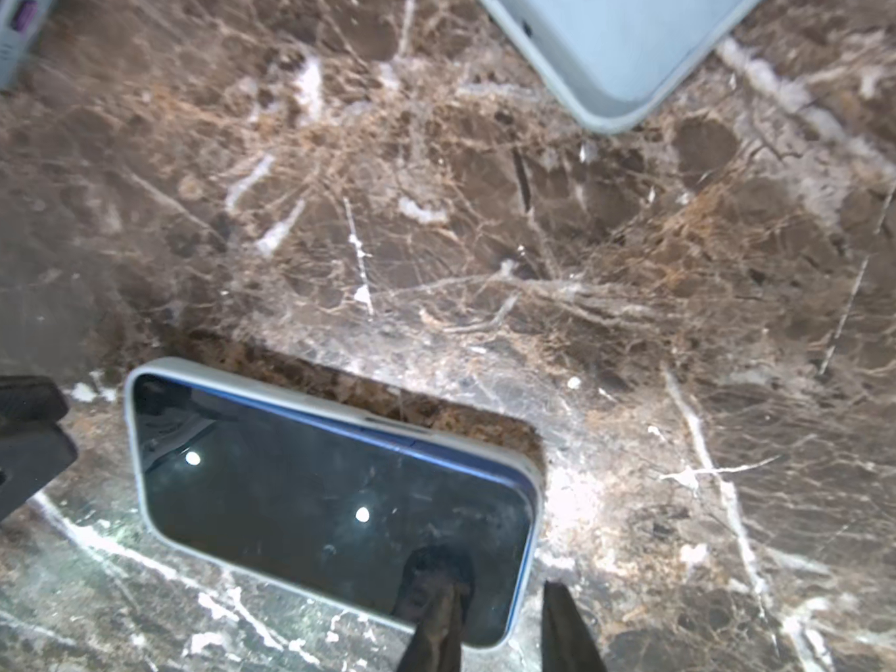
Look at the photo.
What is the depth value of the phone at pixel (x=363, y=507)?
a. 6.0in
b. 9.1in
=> a. 6.0in
